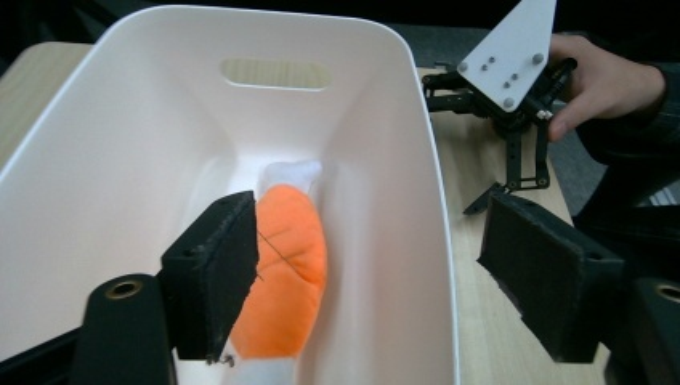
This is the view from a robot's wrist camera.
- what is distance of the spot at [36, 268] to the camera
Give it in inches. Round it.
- Looks like 7 in.
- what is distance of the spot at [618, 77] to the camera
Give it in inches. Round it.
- Looks like 12 in.
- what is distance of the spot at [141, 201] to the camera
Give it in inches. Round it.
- Looks like 10 in.
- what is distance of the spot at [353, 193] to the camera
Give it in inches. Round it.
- Looks like 12 in.
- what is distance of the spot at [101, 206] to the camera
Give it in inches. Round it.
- Looks like 8 in.
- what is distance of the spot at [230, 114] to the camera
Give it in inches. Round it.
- Looks like 12 in.
